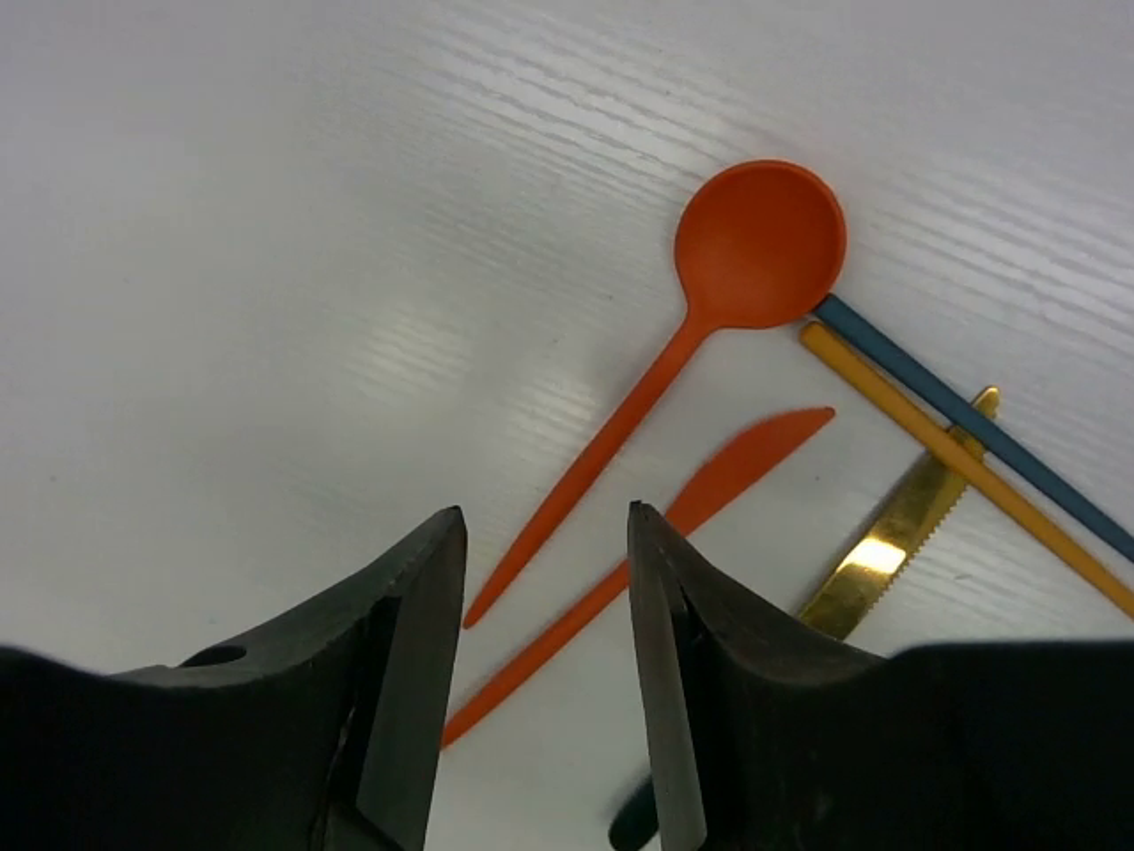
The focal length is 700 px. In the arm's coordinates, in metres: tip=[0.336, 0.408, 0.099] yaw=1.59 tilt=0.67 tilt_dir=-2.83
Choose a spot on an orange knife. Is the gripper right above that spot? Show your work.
Orange knife: pixel (709, 488)
Spot straight below the gripper: (598, 450)
Gap right in the picture ~ 0.032 m
Gap up in the picture ~ -0.011 m
Picture right, in the arm's axes = (cos(yaw), sin(yaw)) = (cos(1.59), sin(1.59)) = (-0.019, 1.000)
Picture up, in the arm's axes = (-sin(yaw), cos(yaw)) = (-1.000, -0.019)
Move = gap right * picture right + gap up * picture up = 0.032 * (-0.019, 1.000) + (-0.011) * (-1.000, -0.019) = (0.010, 0.032) m
Target = tip + move = (0.336, 0.408) + (0.010, 0.032) = (0.346, 0.440) m
Length of the move = sqrt(0.010**2 + 0.032**2) = 0.034 m
Lined up (within 0.02 m)? 0.034 >= 0.02, so no
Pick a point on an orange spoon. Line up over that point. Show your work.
Orange spoon: pixel (759, 240)
Spot straight below the gripper: (598, 450)
Gap right in the picture ~ 0.043 m
Gap up in the picture ~ 0.058 m
Picture right, in the arm's axes = (cos(yaw), sin(yaw)) = (cos(1.59), sin(1.59)) = (-0.019, 1.000)
Picture up, in the arm's axes = (-sin(yaw), cos(yaw)) = (-1.000, -0.019)
Move = gap right * picture right + gap up * picture up = 0.043 * (-0.019, 1.000) + 0.058 * (-1.000, -0.019) = (-0.059, 0.042) m
Target = tip + move = (0.336, 0.408) + (-0.059, 0.042) = (0.277, 0.450) m
Length of the move = sqrt((-0.059)**2 + 0.042**2) = 0.072 m
Lined up before moving (within 0.02 m)? 0.072 >= 0.02, so no
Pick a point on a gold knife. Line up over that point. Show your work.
Gold knife: pixel (886, 541)
Spot straight below the gripper: (598, 450)
Gap right in the picture ~ 0.082 m
Gap up in the picture ~ -0.025 m
Picture right, in the arm's axes = (cos(yaw), sin(yaw)) = (cos(1.59), sin(1.59)) = (-0.019, 1.000)
Picture up, in the arm's axes = (-sin(yaw), cos(yaw)) = (-1.000, -0.019)
Move = gap right * picture right + gap up * picture up = 0.082 * (-0.019, 1.000) + (-0.025) * (-1.000, -0.019) = (0.023, 0.082) m
Target = tip + move = (0.336, 0.408) + (0.023, 0.082) = (0.359, 0.490) m
Length of the move = sqrt(0.023**2 + 0.082**2) = 0.085 m
Lined up before moving (within 0.02 m)? 0.085 >= 0.02, so no
